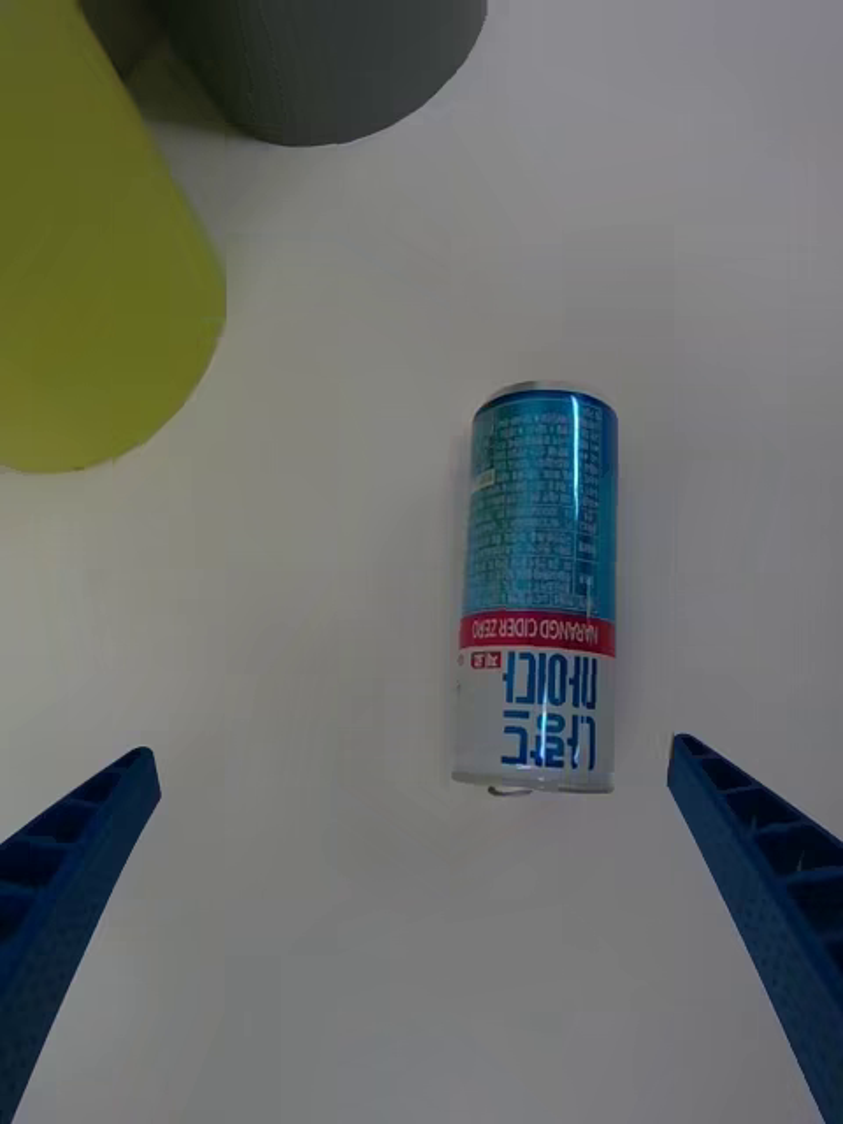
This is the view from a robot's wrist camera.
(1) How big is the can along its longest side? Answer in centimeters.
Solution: 12.9
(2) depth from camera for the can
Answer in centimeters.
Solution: 21.3
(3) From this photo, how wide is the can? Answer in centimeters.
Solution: 4.9
